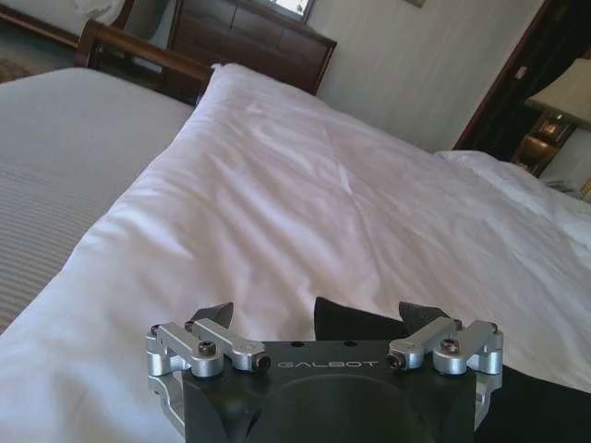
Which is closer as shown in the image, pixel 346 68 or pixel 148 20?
pixel 148 20

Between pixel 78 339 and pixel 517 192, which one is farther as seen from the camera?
pixel 517 192

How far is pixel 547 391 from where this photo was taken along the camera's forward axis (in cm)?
33.5

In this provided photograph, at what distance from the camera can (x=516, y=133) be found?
3.333 meters

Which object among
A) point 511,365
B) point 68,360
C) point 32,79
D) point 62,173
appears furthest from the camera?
point 32,79

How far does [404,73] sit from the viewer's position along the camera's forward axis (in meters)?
3.258

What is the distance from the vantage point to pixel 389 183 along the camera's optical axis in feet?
2.584

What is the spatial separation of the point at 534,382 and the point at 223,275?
308 millimetres

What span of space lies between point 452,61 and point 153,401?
372.4 cm

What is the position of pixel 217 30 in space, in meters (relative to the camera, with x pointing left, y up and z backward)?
(0.575, 1.400, -2.581)

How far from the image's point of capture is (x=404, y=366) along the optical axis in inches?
5.02

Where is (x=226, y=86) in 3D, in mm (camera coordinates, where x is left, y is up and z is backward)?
(209, 412, -1063)

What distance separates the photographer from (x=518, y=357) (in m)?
0.410

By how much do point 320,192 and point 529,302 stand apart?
35.8cm

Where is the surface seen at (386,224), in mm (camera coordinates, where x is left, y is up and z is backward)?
(-133, 3, -548)

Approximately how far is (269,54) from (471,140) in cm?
208.3

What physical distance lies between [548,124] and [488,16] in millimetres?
1395

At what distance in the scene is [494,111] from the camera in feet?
10.914

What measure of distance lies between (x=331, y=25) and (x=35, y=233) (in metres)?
3.113

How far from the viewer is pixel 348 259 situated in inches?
16.48

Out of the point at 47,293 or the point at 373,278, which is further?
the point at 373,278

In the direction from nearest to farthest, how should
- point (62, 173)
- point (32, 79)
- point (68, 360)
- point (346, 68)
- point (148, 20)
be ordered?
point (68, 360) → point (62, 173) → point (32, 79) → point (148, 20) → point (346, 68)

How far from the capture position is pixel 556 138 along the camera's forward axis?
2.272 metres
